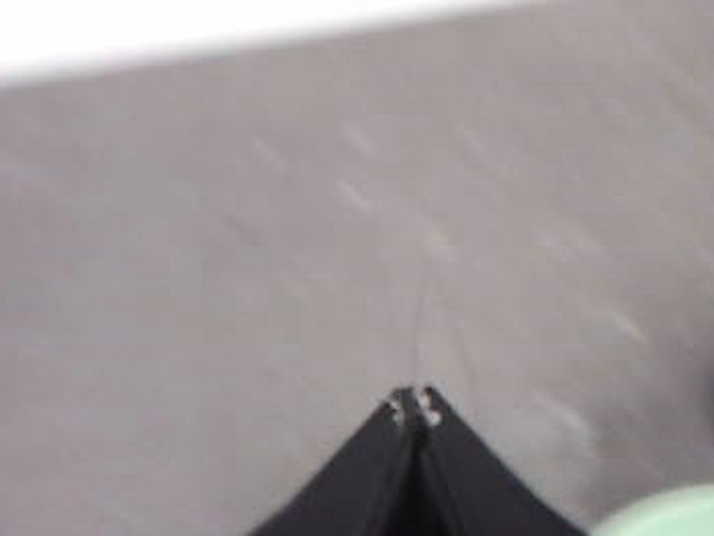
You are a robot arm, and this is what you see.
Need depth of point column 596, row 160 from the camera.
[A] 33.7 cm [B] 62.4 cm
B
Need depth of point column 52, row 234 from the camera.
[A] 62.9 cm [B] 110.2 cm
A
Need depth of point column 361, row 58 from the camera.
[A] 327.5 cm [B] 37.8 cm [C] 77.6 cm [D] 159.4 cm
C
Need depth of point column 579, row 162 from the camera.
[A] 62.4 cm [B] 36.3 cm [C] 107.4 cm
A
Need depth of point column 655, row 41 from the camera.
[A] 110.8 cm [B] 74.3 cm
B
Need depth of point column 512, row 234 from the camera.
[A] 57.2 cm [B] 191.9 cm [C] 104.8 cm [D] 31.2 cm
A
